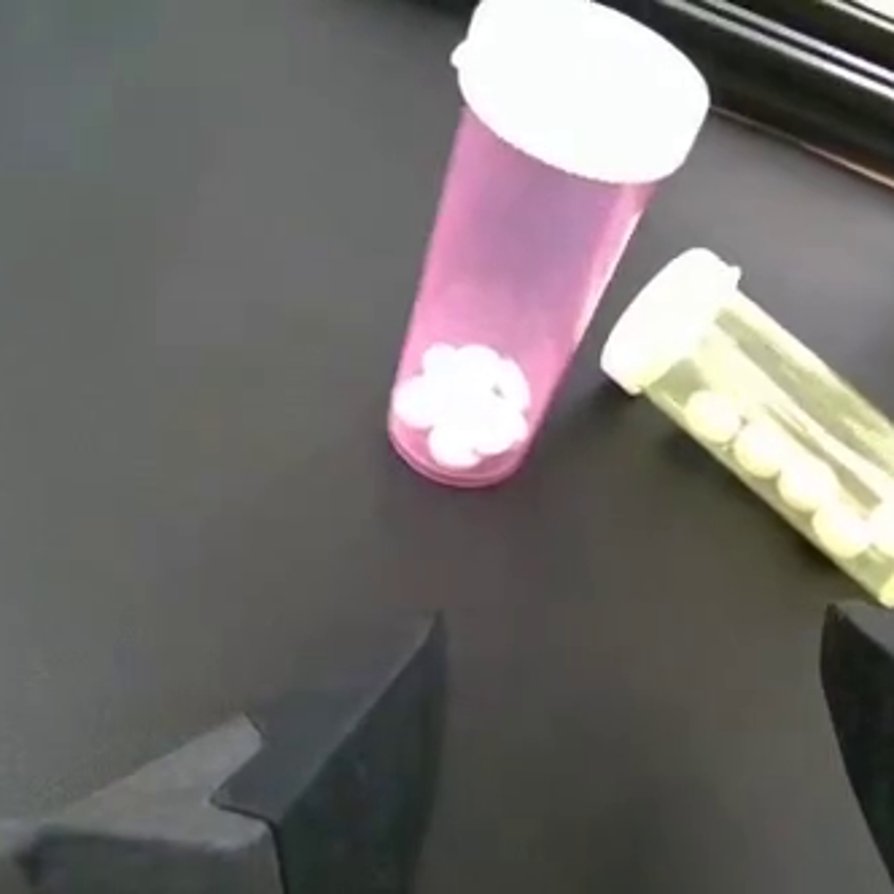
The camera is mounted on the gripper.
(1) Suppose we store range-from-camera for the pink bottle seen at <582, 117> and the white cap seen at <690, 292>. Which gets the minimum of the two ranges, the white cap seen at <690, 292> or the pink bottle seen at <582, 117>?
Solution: the pink bottle
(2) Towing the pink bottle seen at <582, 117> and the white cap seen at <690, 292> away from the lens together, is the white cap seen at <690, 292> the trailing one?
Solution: no
